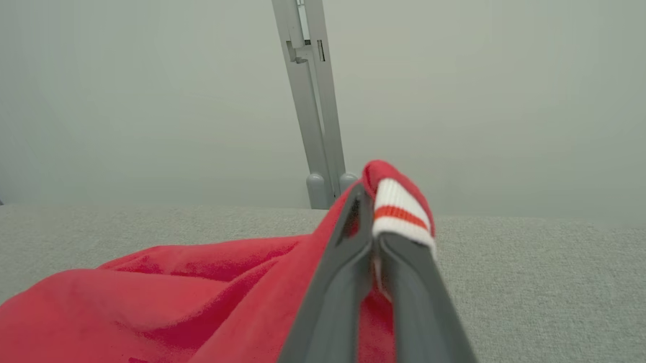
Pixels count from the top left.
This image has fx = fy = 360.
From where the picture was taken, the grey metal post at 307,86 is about 63.4 cm away.
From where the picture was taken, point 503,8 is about 47.4 cm away.
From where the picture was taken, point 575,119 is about 52.9 cm away.
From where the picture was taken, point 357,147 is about 67.8 cm away.
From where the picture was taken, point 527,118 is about 55.1 cm away.
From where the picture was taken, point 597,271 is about 29.0 cm away.
